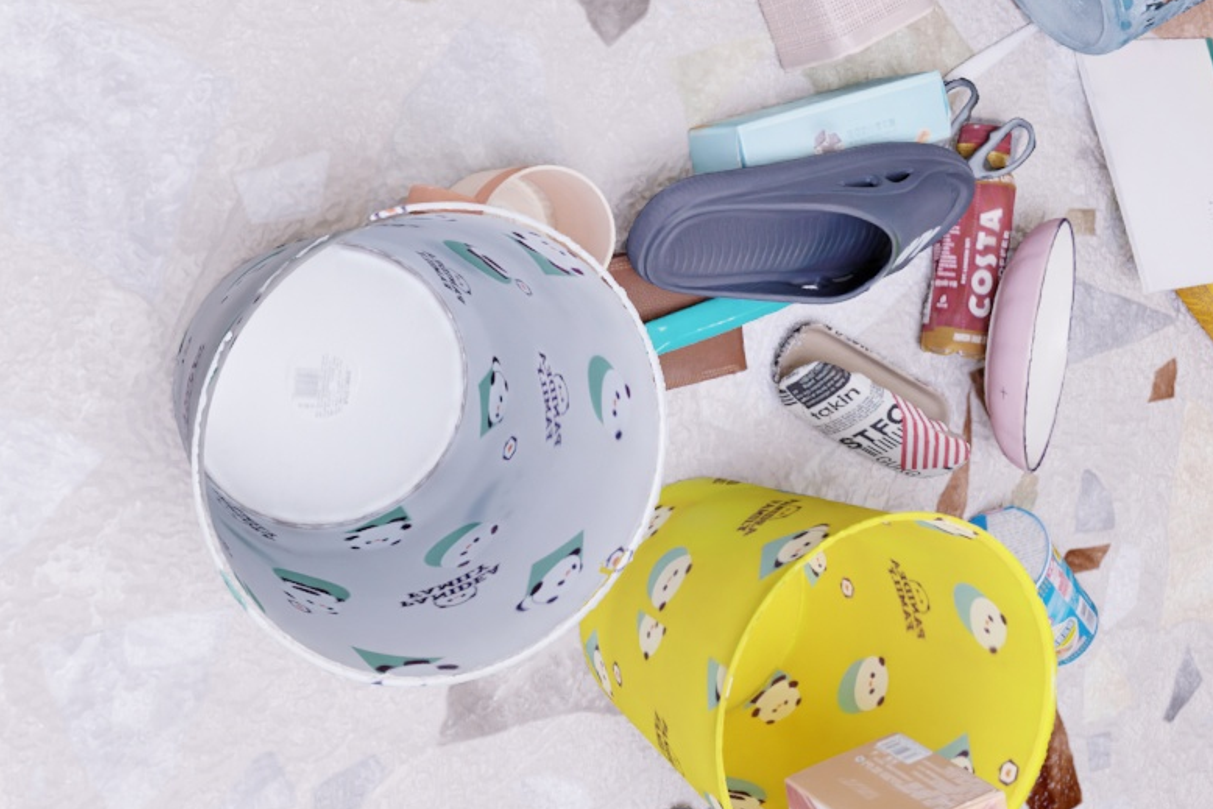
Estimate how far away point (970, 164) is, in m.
1.041
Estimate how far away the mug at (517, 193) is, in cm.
87.7
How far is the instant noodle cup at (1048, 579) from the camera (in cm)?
111.5
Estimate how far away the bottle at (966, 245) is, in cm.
107.9
